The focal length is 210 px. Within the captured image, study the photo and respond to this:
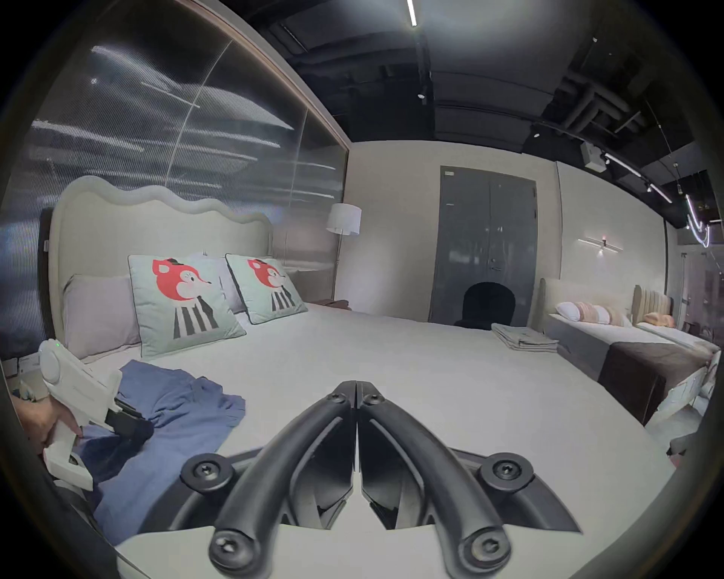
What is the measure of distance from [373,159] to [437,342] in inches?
114.27

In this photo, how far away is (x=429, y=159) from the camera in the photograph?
257.4cm

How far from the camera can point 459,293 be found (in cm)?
265.2

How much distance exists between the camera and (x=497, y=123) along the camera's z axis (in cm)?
174.0

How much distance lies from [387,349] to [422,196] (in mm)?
2507

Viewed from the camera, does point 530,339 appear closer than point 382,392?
No

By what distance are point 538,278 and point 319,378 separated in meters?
3.106

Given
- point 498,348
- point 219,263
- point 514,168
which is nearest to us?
point 498,348

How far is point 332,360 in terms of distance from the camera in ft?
2.155

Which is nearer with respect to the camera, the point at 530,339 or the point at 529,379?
the point at 529,379

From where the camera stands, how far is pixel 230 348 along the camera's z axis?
62.4cm

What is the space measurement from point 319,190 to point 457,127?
203.3cm

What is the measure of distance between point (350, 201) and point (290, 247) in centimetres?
141.1

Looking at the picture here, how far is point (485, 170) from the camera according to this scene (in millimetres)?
2353

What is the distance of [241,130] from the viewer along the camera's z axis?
1118 millimetres

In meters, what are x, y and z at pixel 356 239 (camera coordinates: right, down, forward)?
(-0.083, -0.729, 2.983)

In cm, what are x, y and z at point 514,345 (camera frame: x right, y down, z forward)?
(71.9, 25.8, 82.3)

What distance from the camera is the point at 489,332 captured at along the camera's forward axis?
3.620 ft

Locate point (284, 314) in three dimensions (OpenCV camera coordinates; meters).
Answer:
(-0.404, 0.126, 1.074)

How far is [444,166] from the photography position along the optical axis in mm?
2522

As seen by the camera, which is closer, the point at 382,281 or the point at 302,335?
the point at 302,335

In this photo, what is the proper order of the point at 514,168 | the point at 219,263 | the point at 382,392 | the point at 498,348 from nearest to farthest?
1. the point at 382,392
2. the point at 498,348
3. the point at 219,263
4. the point at 514,168

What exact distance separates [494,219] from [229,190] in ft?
9.675
